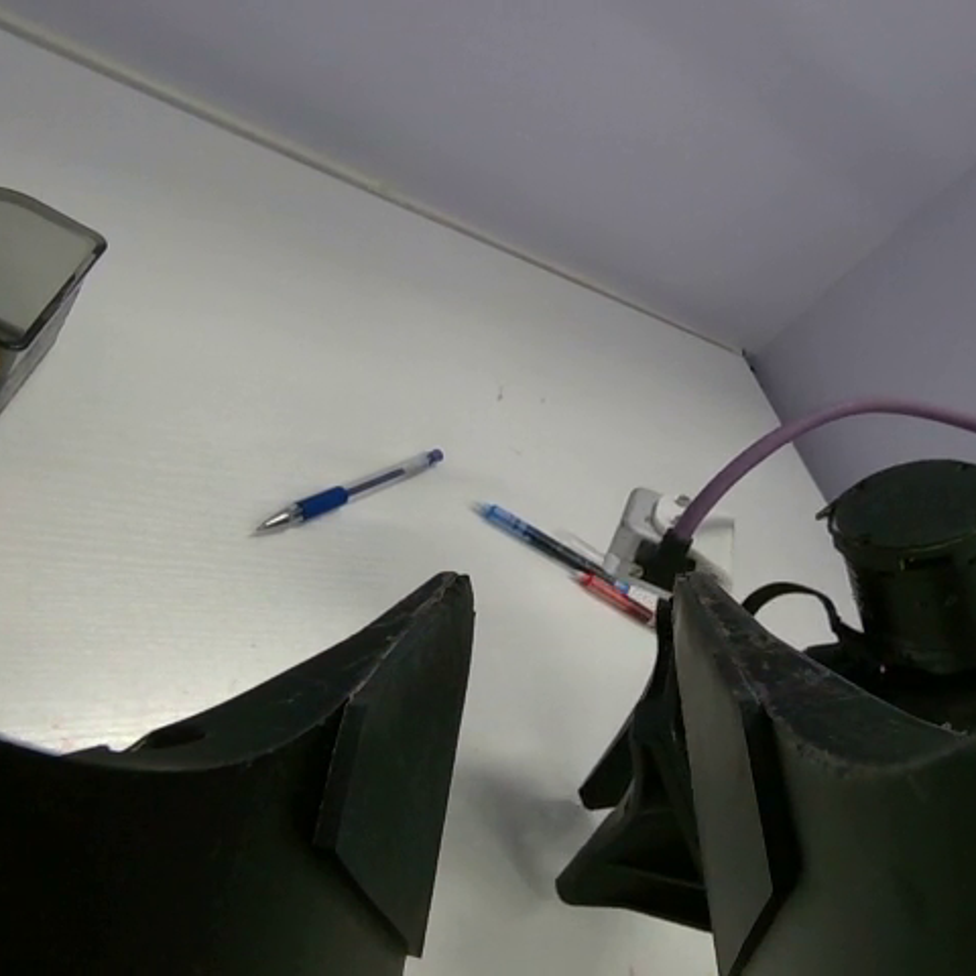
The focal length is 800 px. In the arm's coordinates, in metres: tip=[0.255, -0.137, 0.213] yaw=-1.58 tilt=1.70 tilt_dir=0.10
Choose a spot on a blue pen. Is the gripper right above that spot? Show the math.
Blue pen: at (336, 497)
Where the gripper would land: (172, 930)
Error right in the image: about -0.002 m
Error up in the image: about 0.203 m
Image right, in the arm's axes = (cos(yaw), sin(yaw)) = (cos(-1.58), sin(-1.58)) = (-0.009, -1.000)
Image up, in the arm's axes = (-sin(yaw), cos(yaw)) = (1.000, -0.009)
Move = error right * image right + error up * image up = -0.002 * (-0.009, -1.000) + 0.203 * (1.000, -0.009) = (0.203, 0.000) m
Goal = tip + move = (0.255, -0.137) + (0.203, 0.000) = (0.458, -0.137) m
Distance to move = sqrt(0.203^2 + 0.000^2) = 0.203 m
Lined up (within 0.02 m)? 0.203 >= 0.02, so no
